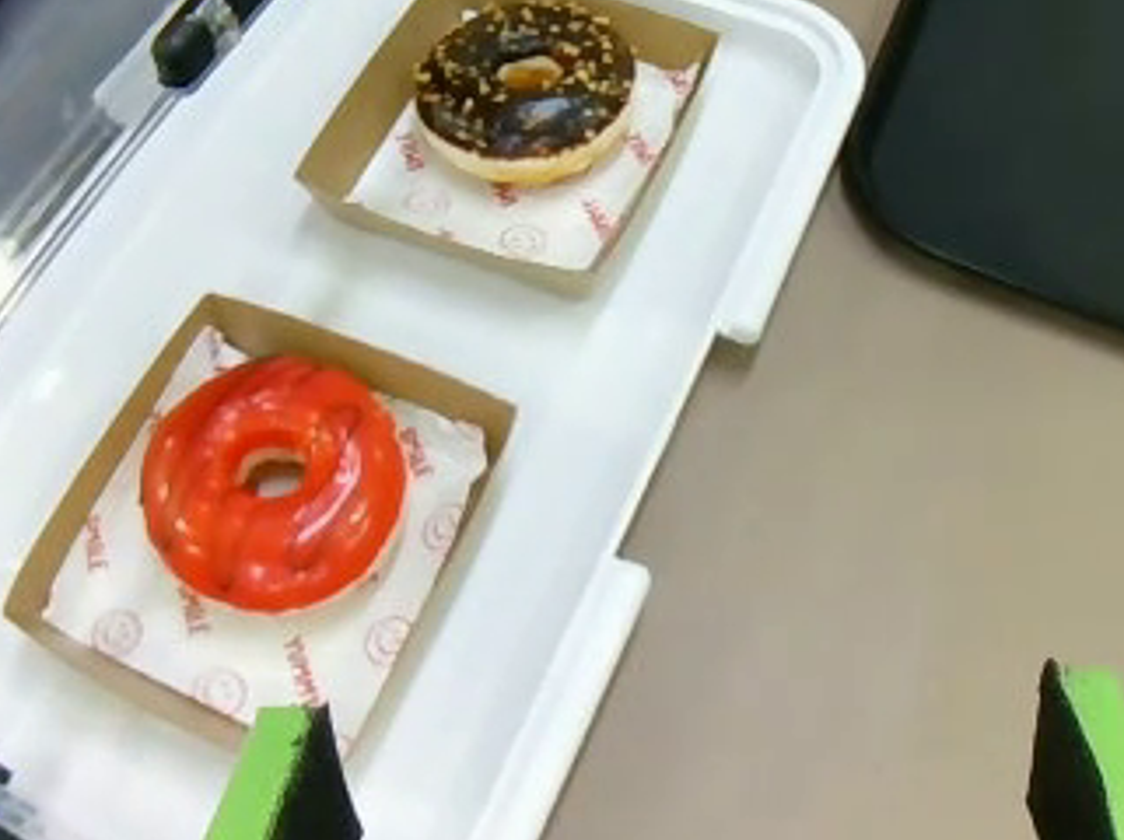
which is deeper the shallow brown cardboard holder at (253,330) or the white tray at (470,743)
The shallow brown cardboard holder is deeper.

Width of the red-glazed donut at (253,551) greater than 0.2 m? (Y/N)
N

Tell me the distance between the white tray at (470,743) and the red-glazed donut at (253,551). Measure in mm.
It's about 94 mm.

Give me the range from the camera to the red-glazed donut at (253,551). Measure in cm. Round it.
I'd say 40 cm.

